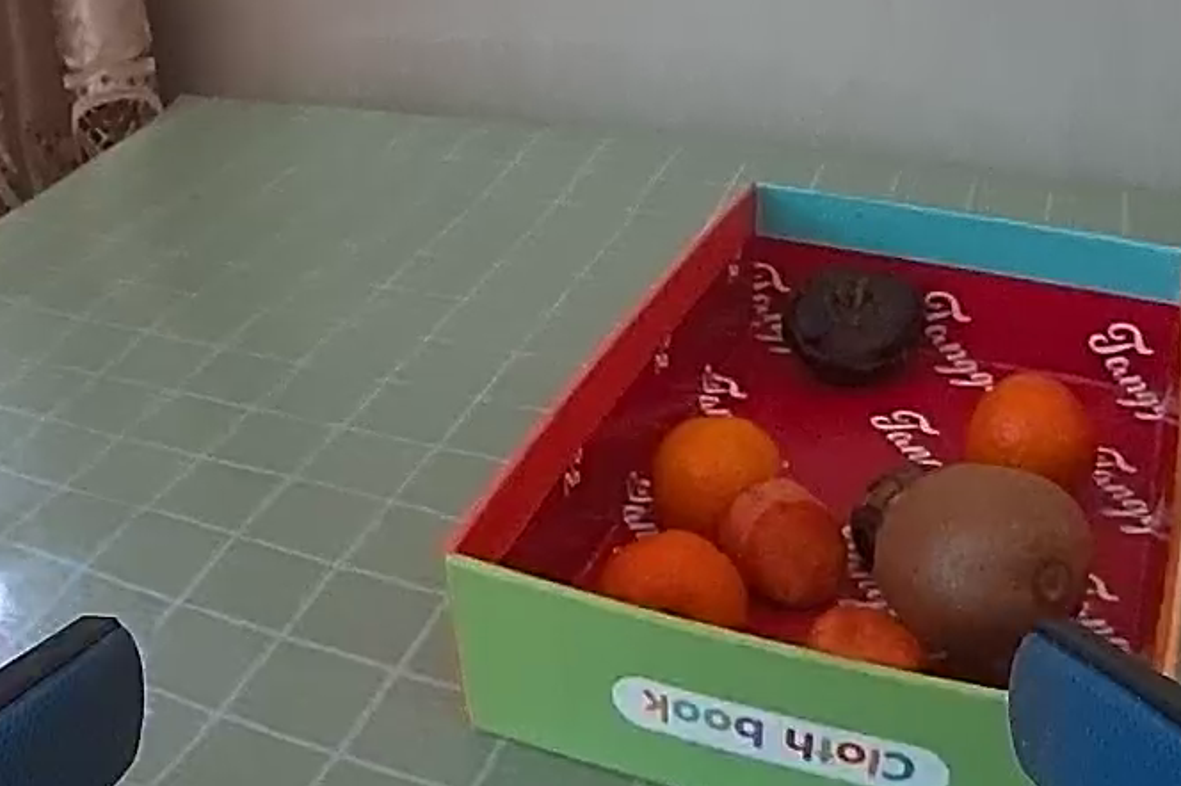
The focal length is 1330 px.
Prompt: Is more or less of the kiwi found on the photo's left half than on its right half?
Response: less

Prompt: Would the dark fruit at x=856, y=322 need a longer hook than the kiwi to pull it in to the camera?
Response: yes

